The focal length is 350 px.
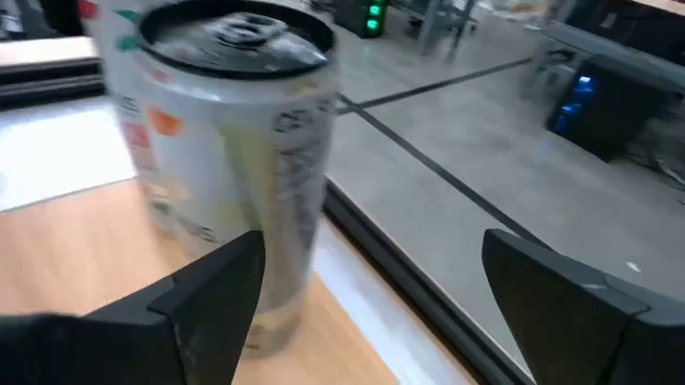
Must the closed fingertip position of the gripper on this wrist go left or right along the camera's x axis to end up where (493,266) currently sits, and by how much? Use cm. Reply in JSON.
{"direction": "right", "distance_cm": 3.4}

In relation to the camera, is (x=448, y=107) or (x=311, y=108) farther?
(x=448, y=107)

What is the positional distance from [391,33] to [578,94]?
69.53 inches

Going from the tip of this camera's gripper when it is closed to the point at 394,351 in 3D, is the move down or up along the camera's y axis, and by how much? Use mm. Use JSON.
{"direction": "down", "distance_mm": 91}

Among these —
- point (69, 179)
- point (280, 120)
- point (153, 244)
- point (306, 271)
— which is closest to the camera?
point (280, 120)

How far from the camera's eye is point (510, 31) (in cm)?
385.9

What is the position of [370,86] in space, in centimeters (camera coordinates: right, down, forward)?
(19.6, -73.0, 239.6)

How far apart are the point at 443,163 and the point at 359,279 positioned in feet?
5.421

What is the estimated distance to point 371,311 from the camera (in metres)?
0.259

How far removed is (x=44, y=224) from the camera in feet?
0.734

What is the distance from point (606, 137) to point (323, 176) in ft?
8.498

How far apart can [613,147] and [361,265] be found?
2475 millimetres

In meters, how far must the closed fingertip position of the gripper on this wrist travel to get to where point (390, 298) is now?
0.174

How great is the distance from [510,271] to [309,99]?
71mm

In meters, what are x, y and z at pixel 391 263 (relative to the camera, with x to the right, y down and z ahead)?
(0.040, 0.058, 0.283)

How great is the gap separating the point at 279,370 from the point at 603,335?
157 millimetres

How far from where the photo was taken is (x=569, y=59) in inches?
97.03

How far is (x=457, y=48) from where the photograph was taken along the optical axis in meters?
3.238

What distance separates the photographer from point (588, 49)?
87.38 inches

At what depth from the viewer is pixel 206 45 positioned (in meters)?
0.094

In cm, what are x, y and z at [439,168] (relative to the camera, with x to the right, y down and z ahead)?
(49.8, -12.2, 179.0)

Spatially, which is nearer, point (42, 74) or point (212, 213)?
point (212, 213)

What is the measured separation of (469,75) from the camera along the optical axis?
110.07 inches

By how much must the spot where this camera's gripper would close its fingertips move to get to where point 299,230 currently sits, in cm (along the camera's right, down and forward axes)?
(-2.7, -0.4, 2.0)

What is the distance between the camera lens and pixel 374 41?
121.10 inches

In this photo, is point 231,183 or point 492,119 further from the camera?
point 492,119

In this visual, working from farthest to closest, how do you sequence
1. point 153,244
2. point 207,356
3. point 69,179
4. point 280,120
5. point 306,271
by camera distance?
1. point 69,179
2. point 153,244
3. point 306,271
4. point 280,120
5. point 207,356
